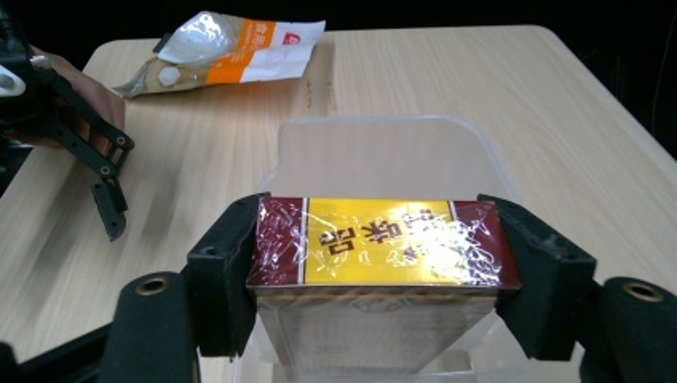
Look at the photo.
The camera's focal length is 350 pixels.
[INFO] the spot at (387, 310) distance from viewpoint: 3.1 inches
[INFO] depth order the spot at (605, 101) vs the spot at (34, 195) - farther: The spot at (605, 101)
[INFO] the spot at (441, 278) camera range: 2.8 inches
[INFO] the spot at (372, 34) distance from lens: 18.2 inches
[INFO] the spot at (451, 367) depth: 8.2 inches
[INFO] Euclidean distance the spot at (387, 310) to the spot at (605, 101): 17.1 inches
[INFO] true distance the spot at (34, 195) to the spot at (451, 367): 13.7 inches
[INFO] the spot at (294, 281) distance to camera: 2.7 inches
